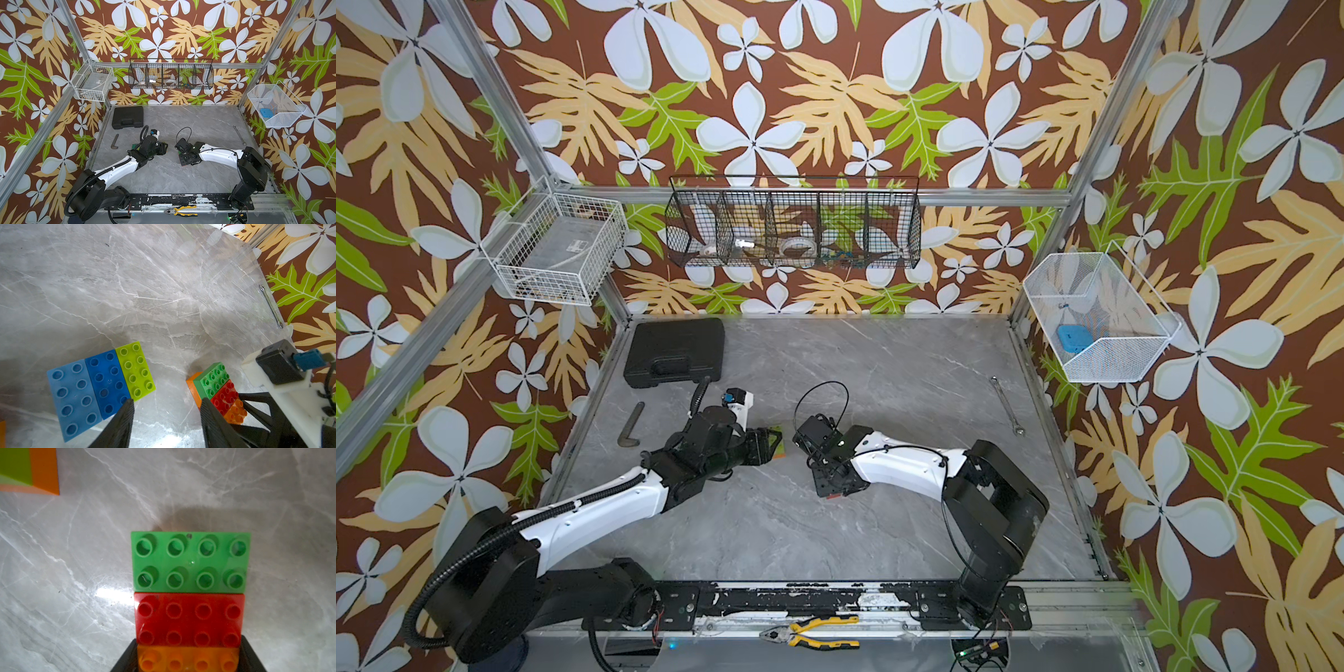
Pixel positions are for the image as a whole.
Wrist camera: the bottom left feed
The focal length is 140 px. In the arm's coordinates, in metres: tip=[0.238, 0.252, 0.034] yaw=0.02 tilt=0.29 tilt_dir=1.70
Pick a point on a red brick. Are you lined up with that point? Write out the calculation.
Red brick: pixel (189, 620)
Going straight down, the gripper lands at: (178, 646)
Offset right in the picture: about 0.007 m
Offset up in the picture: about 0.027 m
Picture right, in the arm's axes = (cos(yaw), sin(yaw)) = (cos(0.02), sin(0.02)) = (1.000, 0.020)
Picture up, in the arm's axes = (-sin(yaw), cos(yaw)) = (-0.020, 1.000)
Move = offset right * picture right + offset up * picture up = 0.007 * (1.000, 0.020) + 0.027 * (-0.020, 1.000) = (0.006, 0.027) m
Target = tip + move = (0.238, 0.252) + (0.006, 0.027) = (0.244, 0.279) m
Length of the move = sqrt(0.006^2 + 0.027^2) = 0.028 m
Lined up (within 0.02 m)? 0.028 >= 0.02, so no
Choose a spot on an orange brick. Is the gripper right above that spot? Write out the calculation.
Orange brick: pixel (187, 666)
Going straight down, the gripper lands at: (178, 646)
Offset right in the picture: about 0.006 m
Offset up in the picture: about -0.001 m
Picture right, in the arm's axes = (cos(yaw), sin(yaw)) = (cos(0.02), sin(0.02)) = (1.000, 0.020)
Picture up, in the arm's axes = (-sin(yaw), cos(yaw)) = (-0.020, 1.000)
Move = offset right * picture right + offset up * picture up = 0.006 * (1.000, 0.020) + (-0.001) * (-0.020, 1.000) = (0.006, -0.001) m
Target = tip + move = (0.238, 0.252) + (0.006, -0.001) = (0.244, 0.251) m
Length of the move = sqrt(0.006^2 + (-0.001)^2) = 0.006 m
Lined up (within 0.02 m)? 0.006 < 0.02, so yes
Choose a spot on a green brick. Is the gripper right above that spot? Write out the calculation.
Green brick: pixel (191, 563)
Going straight down, the gripper lands at: (178, 646)
Offset right in the picture: about 0.007 m
Offset up in the picture: about 0.057 m
Picture right, in the arm's axes = (cos(yaw), sin(yaw)) = (cos(0.02), sin(0.02)) = (1.000, 0.020)
Picture up, in the arm's axes = (-sin(yaw), cos(yaw)) = (-0.020, 1.000)
Move = offset right * picture right + offset up * picture up = 0.007 * (1.000, 0.020) + 0.057 * (-0.020, 1.000) = (0.006, 0.057) m
Target = tip + move = (0.238, 0.252) + (0.006, 0.057) = (0.244, 0.309) m
Length of the move = sqrt(0.006^2 + 0.057^2) = 0.057 m
Lined up (within 0.02 m)? 0.057 >= 0.02, so no
